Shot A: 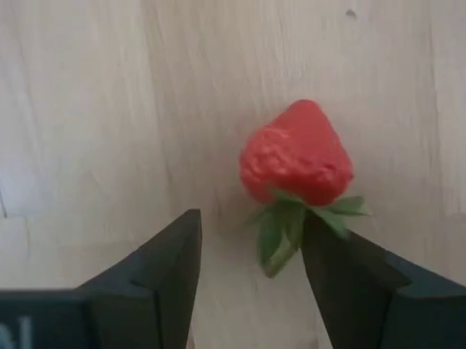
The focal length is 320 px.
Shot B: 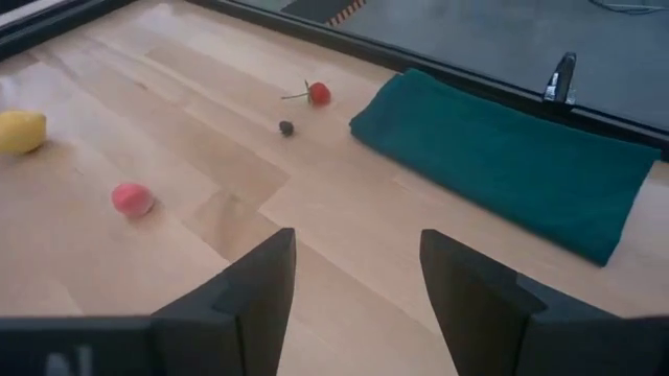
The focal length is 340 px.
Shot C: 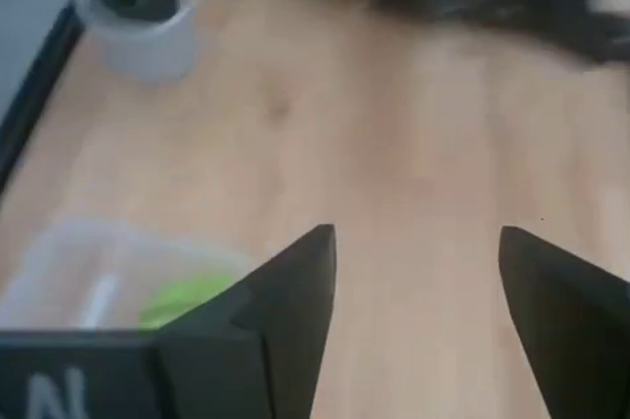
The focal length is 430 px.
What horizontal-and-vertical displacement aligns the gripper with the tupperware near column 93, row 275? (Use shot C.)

left by 0.242 m, down by 0.142 m

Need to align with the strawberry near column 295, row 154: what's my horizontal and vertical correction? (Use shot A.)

right by 0.010 m, up by 0.029 m

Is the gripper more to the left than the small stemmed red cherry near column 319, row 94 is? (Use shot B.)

no

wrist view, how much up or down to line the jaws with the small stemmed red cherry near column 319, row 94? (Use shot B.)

up by 0.020 m

